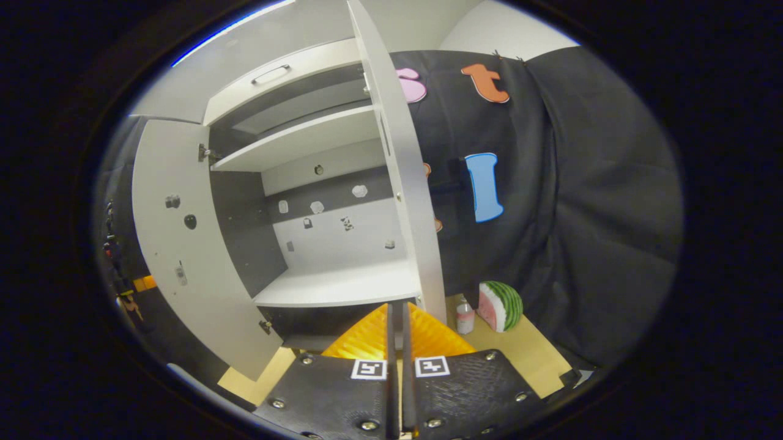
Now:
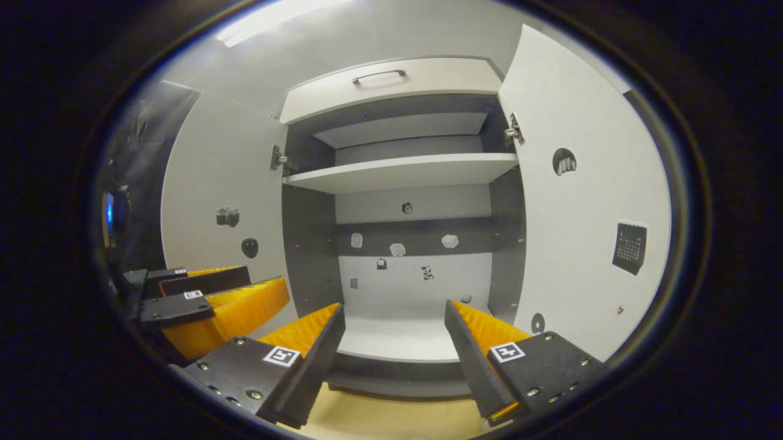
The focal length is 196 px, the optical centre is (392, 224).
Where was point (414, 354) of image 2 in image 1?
[341, 296]
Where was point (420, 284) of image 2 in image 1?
[344, 235]
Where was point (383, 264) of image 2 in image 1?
[309, 223]
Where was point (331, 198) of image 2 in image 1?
[258, 175]
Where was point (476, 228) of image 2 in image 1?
[379, 176]
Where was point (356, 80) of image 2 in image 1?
[253, 81]
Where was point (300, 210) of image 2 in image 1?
[230, 189]
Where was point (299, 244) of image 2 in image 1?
[233, 216]
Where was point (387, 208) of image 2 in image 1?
[302, 173]
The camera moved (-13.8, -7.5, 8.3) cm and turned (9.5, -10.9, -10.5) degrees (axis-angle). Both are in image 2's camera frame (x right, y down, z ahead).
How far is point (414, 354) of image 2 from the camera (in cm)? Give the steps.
Same point in image 1: (341, 296)
Lens distortion: too large to triangulate
Depth by eye ≈ 35.6 cm
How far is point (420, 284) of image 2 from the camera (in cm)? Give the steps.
Same point in image 1: (344, 235)
Lens distortion: too large to triangulate
Depth by eye ≈ 56.4 cm
